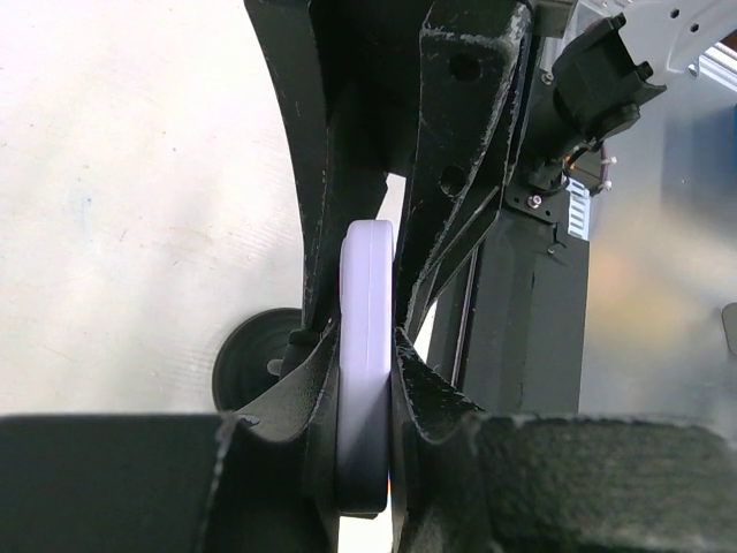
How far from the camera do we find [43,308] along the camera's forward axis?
31.3 centimetres

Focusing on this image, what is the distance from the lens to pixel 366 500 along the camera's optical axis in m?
0.099

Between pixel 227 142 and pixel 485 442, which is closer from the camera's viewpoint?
pixel 485 442

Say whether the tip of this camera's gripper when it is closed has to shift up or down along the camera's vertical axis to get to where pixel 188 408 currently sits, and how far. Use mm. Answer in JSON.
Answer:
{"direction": "down", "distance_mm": 74}

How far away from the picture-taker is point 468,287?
441 millimetres

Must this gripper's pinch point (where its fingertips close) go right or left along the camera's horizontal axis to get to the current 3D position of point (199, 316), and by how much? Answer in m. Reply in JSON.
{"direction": "left", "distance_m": 0.131}

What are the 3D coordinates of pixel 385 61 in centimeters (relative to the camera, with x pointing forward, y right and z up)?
(13.4, 0.4, 6.6)

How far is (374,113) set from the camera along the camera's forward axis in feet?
0.504

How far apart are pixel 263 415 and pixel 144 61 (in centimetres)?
41.1

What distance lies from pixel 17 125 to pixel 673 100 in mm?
764

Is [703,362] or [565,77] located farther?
[703,362]

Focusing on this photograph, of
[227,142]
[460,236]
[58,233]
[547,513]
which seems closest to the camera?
[547,513]

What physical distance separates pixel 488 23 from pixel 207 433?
0.334 feet

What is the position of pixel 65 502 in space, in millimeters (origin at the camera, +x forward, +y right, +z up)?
(30, -21, -15)

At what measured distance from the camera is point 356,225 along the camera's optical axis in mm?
121

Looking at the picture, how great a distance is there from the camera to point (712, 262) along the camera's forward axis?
0.576m

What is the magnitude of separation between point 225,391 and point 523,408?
26.9cm

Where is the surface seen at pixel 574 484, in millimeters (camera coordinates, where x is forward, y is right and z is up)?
(31, 14, -14)

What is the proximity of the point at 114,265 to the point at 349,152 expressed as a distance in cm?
26.4

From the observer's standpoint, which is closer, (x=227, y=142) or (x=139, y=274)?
(x=139, y=274)

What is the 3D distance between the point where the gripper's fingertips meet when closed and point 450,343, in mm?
284

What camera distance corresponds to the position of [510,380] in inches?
16.77

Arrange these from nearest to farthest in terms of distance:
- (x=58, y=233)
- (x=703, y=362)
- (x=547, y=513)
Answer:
(x=547, y=513) → (x=58, y=233) → (x=703, y=362)

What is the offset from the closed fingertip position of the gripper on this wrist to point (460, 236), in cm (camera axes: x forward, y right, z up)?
(1.7, 3.4, 3.4)

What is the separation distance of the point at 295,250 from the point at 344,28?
27.5 centimetres

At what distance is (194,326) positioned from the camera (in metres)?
0.345

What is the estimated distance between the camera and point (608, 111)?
1.290 feet
